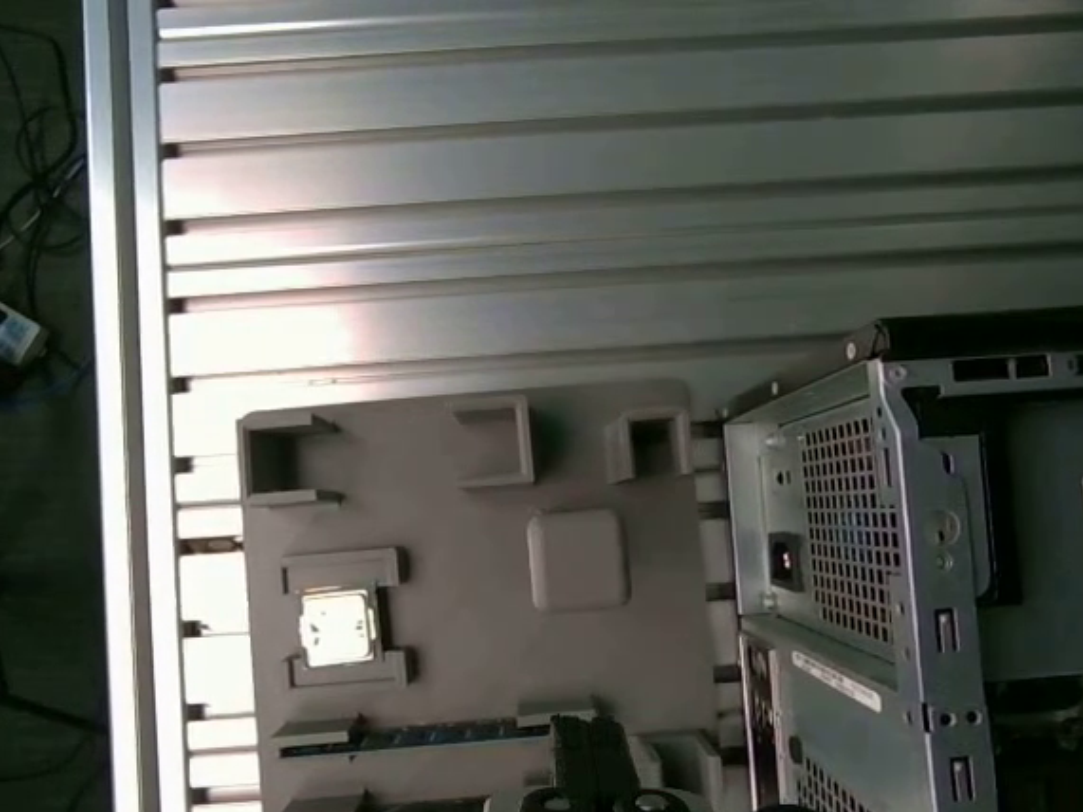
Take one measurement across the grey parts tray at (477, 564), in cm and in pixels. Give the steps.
Real span ≈ 21.7 cm
Opposite edges: (253, 630), (705, 595)
Span in the image = √((705 - 253)² + (630 - 595)²) = 453 px
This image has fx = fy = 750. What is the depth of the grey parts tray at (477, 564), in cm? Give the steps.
Depth = focal length × real span / span in the image = 750 × 21.7 / 453 = 35.9 cm
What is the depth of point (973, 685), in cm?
19.3
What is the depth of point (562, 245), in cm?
37.7
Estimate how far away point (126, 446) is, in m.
0.368
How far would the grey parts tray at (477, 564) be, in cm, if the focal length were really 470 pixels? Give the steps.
Depth = focal length × real span / span in the image = 470 × 21.7 / 453 = 22.5 cm
